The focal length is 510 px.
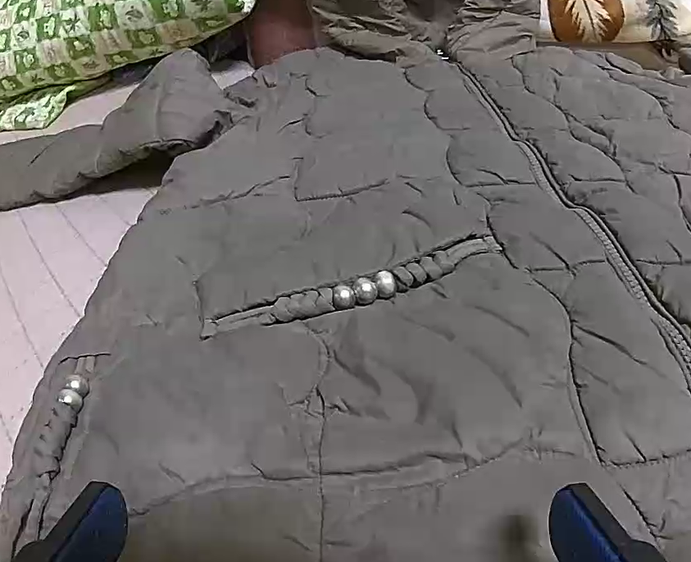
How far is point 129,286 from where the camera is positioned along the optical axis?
0.734ft

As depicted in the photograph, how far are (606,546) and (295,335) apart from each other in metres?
0.133

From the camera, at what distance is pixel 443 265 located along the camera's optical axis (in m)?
0.209

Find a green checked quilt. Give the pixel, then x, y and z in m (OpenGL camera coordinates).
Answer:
(96, 6), at (-0.320, 0.369, -0.533)

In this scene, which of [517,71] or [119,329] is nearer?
[119,329]

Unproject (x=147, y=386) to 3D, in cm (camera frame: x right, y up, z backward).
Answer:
(-7.2, -3.7, -17.1)

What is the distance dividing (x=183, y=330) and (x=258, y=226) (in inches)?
3.00

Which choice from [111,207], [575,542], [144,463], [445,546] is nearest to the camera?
[575,542]

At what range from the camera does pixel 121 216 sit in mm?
351

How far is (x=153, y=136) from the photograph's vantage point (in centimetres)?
34.8

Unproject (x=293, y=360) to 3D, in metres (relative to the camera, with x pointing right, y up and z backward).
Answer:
(-0.018, -0.028, -0.175)

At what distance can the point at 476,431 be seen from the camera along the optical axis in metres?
0.141

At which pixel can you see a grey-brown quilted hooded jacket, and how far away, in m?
[425, 302], 0.192 m

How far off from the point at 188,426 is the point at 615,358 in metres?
0.147

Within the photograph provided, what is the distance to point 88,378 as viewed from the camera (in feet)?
0.587

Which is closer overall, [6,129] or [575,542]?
[575,542]

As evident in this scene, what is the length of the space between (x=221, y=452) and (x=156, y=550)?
0.037 metres

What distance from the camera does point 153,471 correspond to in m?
0.138

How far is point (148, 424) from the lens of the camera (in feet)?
0.506
